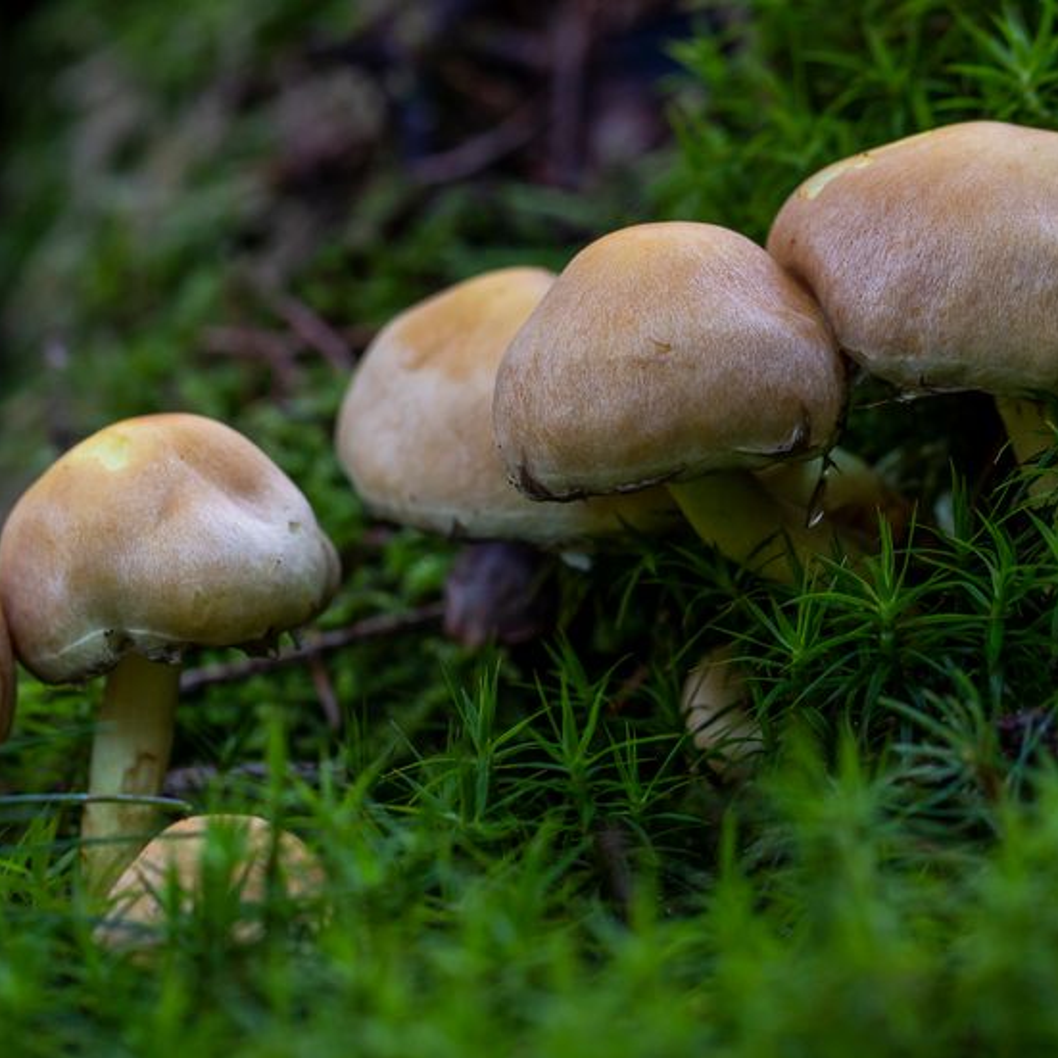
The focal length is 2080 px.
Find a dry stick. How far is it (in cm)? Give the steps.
Location: (312, 648)
Opposite edges: (183, 684), (440, 609)
Size in the image = √((440 − 183)² + (684 − 609)²) = 268 px
True size ≈ 3.5 cm
Depth = focal length × true size / size in the image = 2080 × 3.5 / 268 = 27.2 cm
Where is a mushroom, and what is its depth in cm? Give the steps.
Location: (154, 586)
Opposite edges: (89, 882), (208, 421)
Size in the image = √((208 − 89)² + (882 − 421)²) = 476 px
True size ≈ 5.0 cm
Depth = focal length × true size / size in the image = 2080 × 5.0 / 476 = 21.8 cm
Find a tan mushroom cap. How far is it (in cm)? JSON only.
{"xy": [984, 260], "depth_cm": 19.7}
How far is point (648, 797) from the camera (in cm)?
20.0
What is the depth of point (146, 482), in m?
0.217
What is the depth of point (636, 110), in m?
0.356
